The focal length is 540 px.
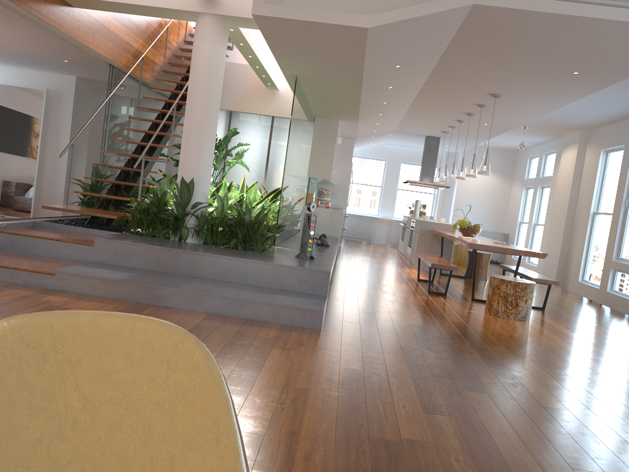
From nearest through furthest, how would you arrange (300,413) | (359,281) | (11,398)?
(11,398), (300,413), (359,281)

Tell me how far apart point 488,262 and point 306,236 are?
15.2 feet

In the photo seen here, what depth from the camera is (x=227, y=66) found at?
9485 mm

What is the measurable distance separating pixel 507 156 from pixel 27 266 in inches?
450

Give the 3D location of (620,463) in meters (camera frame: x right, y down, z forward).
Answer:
(1.36, 1.01, 2.42)

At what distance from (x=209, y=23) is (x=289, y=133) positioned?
1.41 meters

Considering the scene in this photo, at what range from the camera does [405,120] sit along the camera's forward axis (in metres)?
9.66

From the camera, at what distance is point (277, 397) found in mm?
2641

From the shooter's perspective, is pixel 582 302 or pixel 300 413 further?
pixel 582 302

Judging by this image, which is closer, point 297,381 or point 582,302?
point 297,381

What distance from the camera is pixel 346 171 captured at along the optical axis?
1138cm

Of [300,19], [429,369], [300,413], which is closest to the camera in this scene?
[300,413]

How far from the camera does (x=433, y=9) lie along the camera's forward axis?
3.98m

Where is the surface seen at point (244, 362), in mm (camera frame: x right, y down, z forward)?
(-397, 718, 3098)

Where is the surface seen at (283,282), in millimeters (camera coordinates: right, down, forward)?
(-267, 399, 4690)

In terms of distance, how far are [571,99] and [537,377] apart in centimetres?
409

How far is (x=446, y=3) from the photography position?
3.97 meters

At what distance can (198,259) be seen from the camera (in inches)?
186

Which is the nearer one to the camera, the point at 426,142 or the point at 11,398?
the point at 11,398

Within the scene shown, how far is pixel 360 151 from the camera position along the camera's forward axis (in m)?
13.9

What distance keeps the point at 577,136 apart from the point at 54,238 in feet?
27.4

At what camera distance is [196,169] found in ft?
17.5

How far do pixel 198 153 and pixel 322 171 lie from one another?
151 inches
